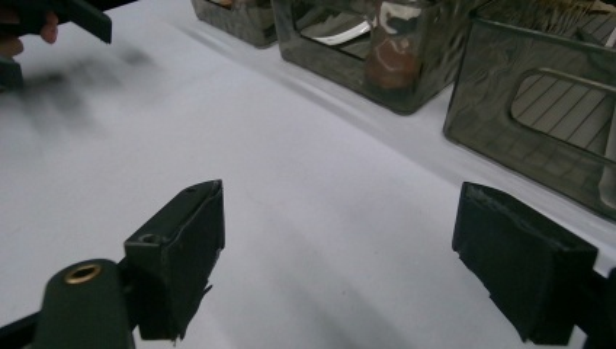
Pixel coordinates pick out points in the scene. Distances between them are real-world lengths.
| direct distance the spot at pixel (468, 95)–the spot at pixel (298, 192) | 4 inches |
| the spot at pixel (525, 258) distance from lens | 3 inches |
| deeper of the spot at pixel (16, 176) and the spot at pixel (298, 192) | the spot at pixel (16, 176) |
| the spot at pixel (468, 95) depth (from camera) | 7 inches |
